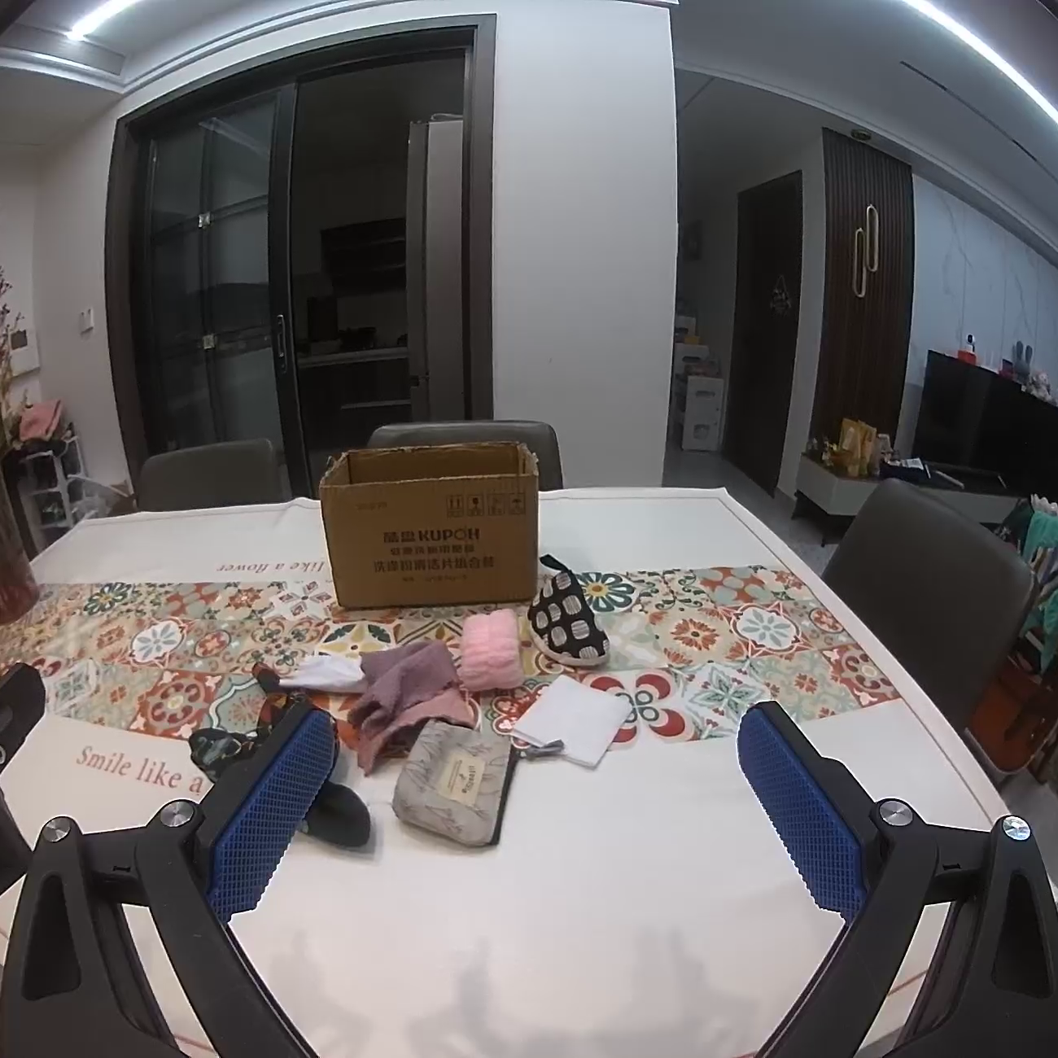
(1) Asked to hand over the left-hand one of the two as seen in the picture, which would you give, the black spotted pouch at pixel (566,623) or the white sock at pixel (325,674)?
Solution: the white sock
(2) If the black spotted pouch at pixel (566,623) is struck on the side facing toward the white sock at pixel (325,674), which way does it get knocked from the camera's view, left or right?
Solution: right
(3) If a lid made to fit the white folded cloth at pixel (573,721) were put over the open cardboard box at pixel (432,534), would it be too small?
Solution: yes
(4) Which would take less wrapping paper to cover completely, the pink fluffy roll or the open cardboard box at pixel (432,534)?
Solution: the pink fluffy roll
